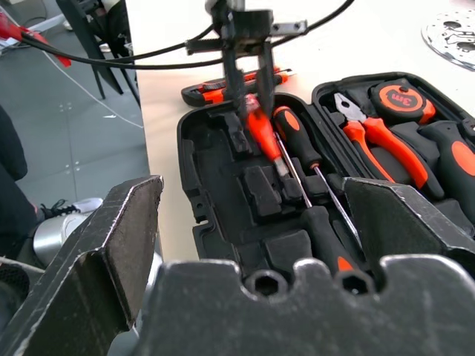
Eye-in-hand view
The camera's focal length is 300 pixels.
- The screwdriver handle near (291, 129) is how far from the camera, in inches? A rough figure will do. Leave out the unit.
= 11
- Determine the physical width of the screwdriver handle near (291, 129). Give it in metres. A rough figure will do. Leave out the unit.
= 0.02
